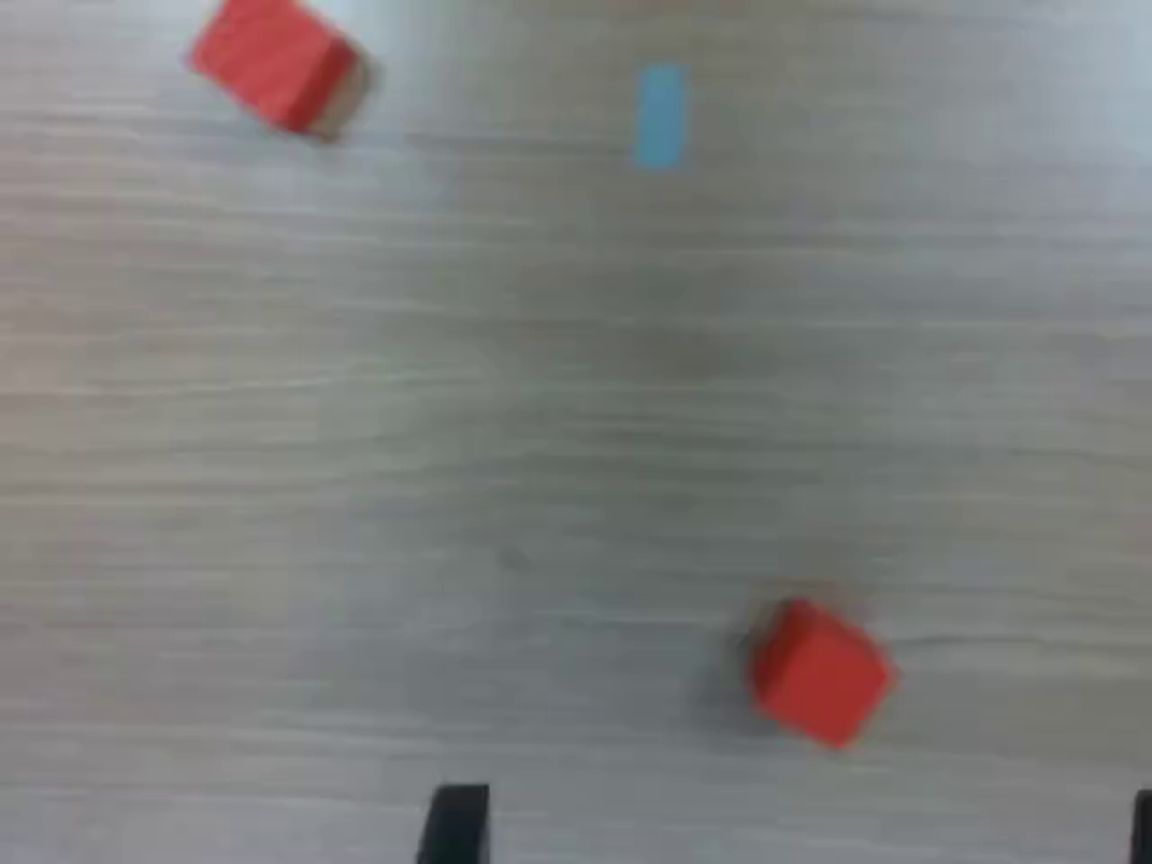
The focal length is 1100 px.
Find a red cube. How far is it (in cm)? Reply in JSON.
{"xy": [821, 675], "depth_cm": 27.6}
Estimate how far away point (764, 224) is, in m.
0.282
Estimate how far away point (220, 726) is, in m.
0.314
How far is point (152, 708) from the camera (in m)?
0.313
